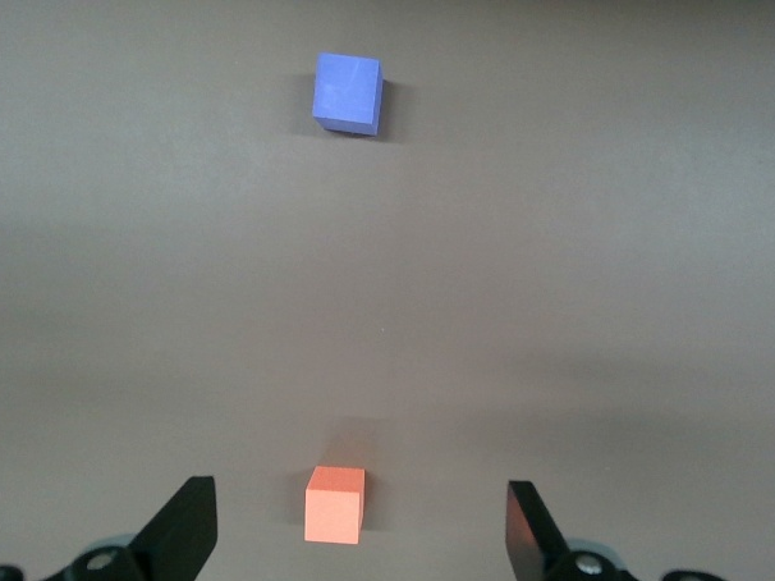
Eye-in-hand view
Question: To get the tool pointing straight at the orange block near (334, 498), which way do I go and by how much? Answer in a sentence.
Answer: Jog 0.057 m left and 0.194 m down.

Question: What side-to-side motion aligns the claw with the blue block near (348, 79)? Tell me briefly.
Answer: 0.034 m left.

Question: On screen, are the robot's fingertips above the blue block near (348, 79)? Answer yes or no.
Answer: No.

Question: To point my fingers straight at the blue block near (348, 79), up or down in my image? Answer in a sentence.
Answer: Head up to aim at the blue block near (348, 79).

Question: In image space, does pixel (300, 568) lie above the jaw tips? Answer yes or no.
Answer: No.

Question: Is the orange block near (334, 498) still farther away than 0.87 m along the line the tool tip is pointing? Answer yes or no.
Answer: No

